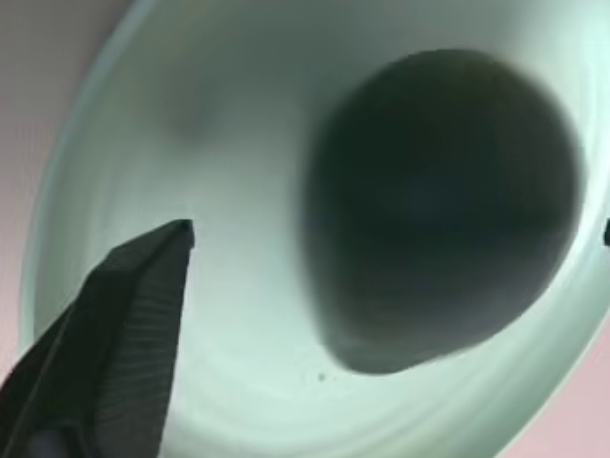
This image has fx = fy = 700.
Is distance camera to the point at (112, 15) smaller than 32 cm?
yes

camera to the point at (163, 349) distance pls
~11.1 cm

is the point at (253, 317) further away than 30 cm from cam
no

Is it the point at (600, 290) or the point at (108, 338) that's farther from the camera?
the point at (600, 290)

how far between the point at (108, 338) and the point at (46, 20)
~6.8 cm

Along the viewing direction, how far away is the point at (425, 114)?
~17.3 cm

